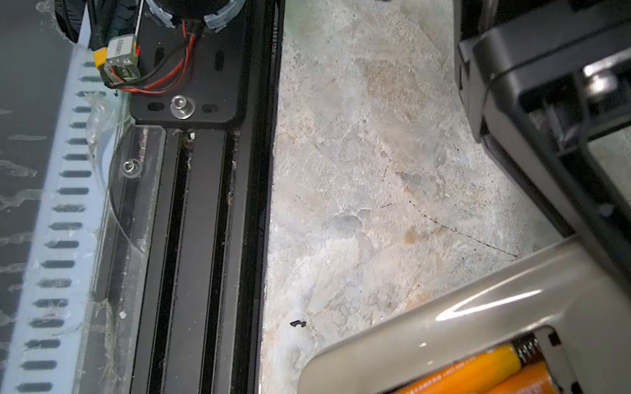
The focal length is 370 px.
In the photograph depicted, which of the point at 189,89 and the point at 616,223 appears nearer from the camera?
the point at 616,223

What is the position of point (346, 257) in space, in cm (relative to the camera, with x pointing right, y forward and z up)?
(2.3, 25.1, -3.8)

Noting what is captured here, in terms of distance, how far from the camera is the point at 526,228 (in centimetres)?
23.9

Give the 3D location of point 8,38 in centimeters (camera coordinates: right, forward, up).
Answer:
(-20.6, 32.3, 10.2)

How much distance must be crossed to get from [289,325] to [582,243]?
0.191 meters

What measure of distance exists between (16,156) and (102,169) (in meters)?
0.053

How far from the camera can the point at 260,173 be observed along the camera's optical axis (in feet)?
0.917

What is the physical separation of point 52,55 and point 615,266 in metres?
0.360

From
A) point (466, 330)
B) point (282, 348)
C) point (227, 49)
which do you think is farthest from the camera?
point (227, 49)

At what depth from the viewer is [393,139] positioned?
27.0 cm

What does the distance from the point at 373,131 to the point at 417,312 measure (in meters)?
0.188

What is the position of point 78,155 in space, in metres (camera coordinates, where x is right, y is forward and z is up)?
(-0.150, 0.290, 0.024)

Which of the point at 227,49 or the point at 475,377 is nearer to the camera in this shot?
the point at 475,377

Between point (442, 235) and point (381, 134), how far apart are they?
0.268ft

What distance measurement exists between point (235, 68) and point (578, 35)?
252mm

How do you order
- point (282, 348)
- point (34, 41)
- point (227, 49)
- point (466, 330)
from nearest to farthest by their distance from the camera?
point (466, 330) < point (282, 348) < point (227, 49) < point (34, 41)

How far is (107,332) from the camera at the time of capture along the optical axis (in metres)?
0.252

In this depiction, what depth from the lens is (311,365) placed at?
0.115 metres

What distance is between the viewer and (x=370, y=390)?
0.103 meters

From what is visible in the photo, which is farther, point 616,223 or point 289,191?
point 289,191

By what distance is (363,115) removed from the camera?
27.9cm

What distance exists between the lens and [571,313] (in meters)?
0.081

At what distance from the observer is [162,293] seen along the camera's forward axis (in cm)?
26.0
